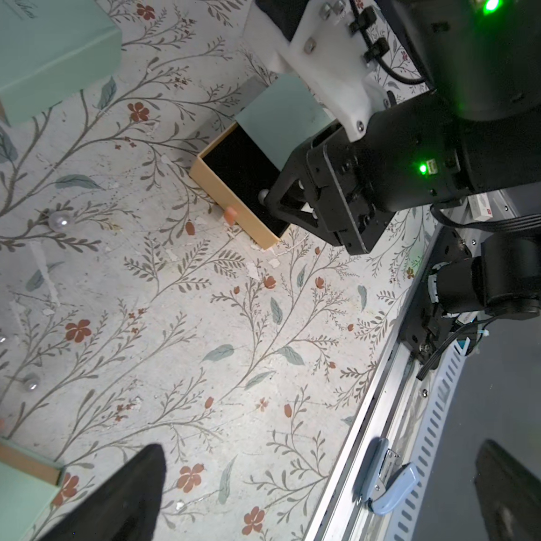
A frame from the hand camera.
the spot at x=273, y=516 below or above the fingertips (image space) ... Below.
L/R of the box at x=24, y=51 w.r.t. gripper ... Left.
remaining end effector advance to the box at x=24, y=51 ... 6 inches.
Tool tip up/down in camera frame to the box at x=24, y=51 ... Up.
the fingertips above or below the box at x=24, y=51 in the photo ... Below.
